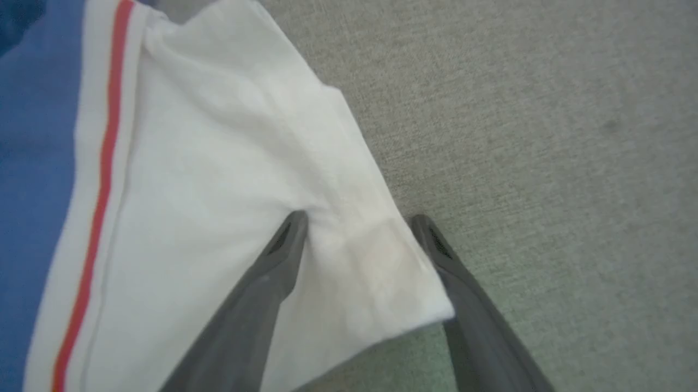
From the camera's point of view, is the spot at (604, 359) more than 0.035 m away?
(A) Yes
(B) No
A
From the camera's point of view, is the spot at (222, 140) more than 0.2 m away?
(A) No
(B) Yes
A
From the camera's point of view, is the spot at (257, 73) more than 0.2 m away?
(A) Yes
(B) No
B
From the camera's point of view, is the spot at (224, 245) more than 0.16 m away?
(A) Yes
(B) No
B
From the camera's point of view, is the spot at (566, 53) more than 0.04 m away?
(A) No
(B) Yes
B
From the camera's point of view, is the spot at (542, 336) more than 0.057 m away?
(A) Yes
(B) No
A
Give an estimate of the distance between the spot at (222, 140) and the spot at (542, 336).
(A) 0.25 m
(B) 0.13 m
B
